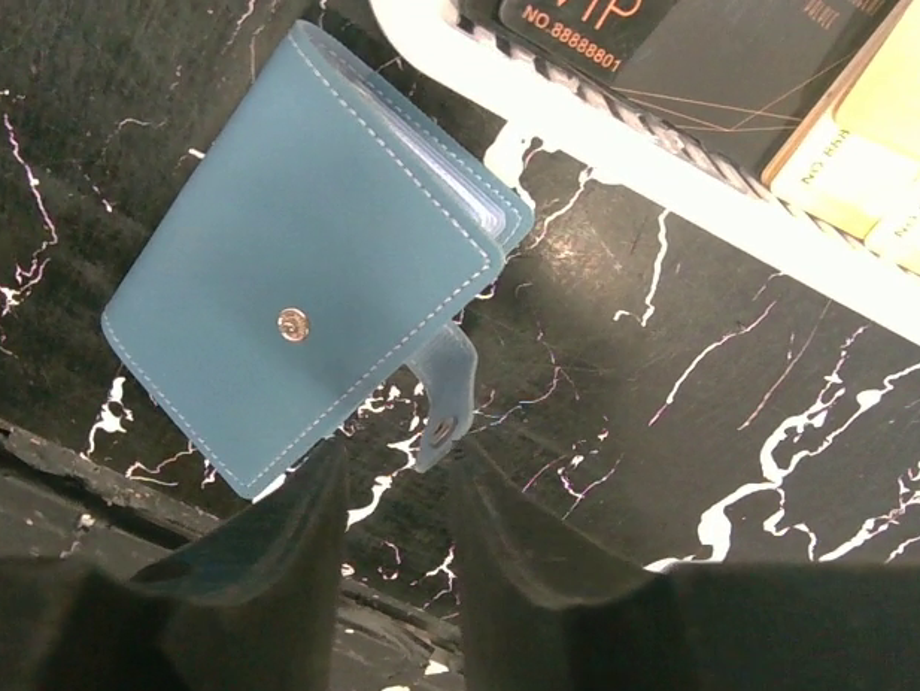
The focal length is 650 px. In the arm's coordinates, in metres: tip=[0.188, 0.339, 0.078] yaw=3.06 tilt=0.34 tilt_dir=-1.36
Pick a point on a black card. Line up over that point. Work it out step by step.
Black card: pixel (607, 29)
Going straight down, the gripper lands at: (416, 323)
Gap right in the image ~ 0.042 m
Gap up in the image ~ 0.084 m
Image right, in the arm's axes = (cos(yaw), sin(yaw)) = (cos(3.06), sin(3.06)) = (-0.997, 0.082)
Image up, in the arm's axes = (-sin(yaw), cos(yaw)) = (-0.082, -0.997)
Move = gap right * image right + gap up * image up = 0.042 * (-0.997, 0.082) + 0.084 * (-0.082, -0.997) = (-0.049, -0.080) m
Goal = tip + move = (0.188, 0.339) + (-0.049, -0.080) = (0.139, 0.259) m
Length of the move = sqrt((-0.049)**2 + (-0.080)**2) = 0.094 m
Lined up before the move (within 0.02 m)? 0.094 >= 0.02, so no
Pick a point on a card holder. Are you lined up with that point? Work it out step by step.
Card holder: pixel (340, 230)
Going straight down, the gripper lands at: (416, 323)
Gap right in the image ~ -0.015 m
Gap up in the image ~ 0.042 m
Image right, in the arm's axes = (cos(yaw), sin(yaw)) = (cos(3.06), sin(3.06)) = (-0.997, 0.082)
Image up, in the arm's axes = (-sin(yaw), cos(yaw)) = (-0.082, -0.997)
Move = gap right * image right + gap up * image up = -0.015 * (-0.997, 0.082) + 0.042 * (-0.082, -0.997) = (0.012, -0.043) m
Goal = tip + move = (0.188, 0.339) + (0.012, -0.043) = (0.200, 0.296) m
Length of the move = sqrt(0.012**2 + (-0.043)**2) = 0.045 m
Lined up (within 0.02 m)? 0.045 >= 0.02, so no
